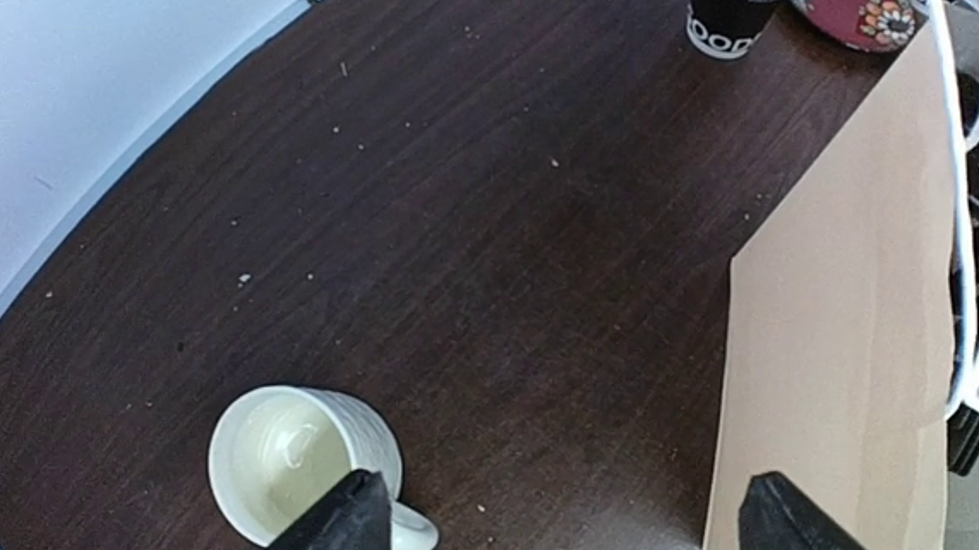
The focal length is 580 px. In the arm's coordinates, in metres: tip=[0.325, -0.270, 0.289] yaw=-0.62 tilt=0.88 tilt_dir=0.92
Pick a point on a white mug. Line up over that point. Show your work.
White mug: pixel (283, 442)
Going straight down, the gripper lands at: (552, 482)
Error right in the image ~ -0.172 m
Error up in the image ~ 0.012 m
Image right, in the arm's axes = (cos(yaw), sin(yaw)) = (cos(-0.62), sin(-0.62)) = (0.814, -0.581)
Image up, in the arm's axes = (-sin(yaw), cos(yaw)) = (0.581, 0.814)
Move = error right * image right + error up * image up = -0.172 * (0.814, -0.581) + 0.012 * (0.581, 0.814) = (-0.133, 0.110) m
Target = tip + move = (0.325, -0.270) + (-0.133, 0.110) = (0.192, -0.160) m
Distance to move = sqrt((-0.133)**2 + 0.110**2) = 0.173 m
Already lined up (within 0.02 m)? 0.173 >= 0.02, so no
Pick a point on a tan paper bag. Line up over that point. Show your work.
Tan paper bag: pixel (794, 386)
Going straight down, the gripper lands at: (552, 482)
Error right in the image ~ 0.112 m
Error up in the image ~ 0.041 m
Image right, in the arm's axes = (cos(yaw), sin(yaw)) = (cos(-0.62), sin(-0.62)) = (0.814, -0.581)
Image up, in the arm's axes = (-sin(yaw), cos(yaw)) = (0.581, 0.814)
Move = error right * image right + error up * image up = 0.112 * (0.814, -0.581) + 0.041 * (0.581, 0.814) = (0.115, -0.032) m
Target = tip + move = (0.325, -0.270) + (0.115, -0.032) = (0.440, -0.302) m
Distance to move = sqrt(0.115**2 + (-0.032)**2) = 0.119 m
Already lined up (within 0.02 m)? 0.119 >= 0.02, so no
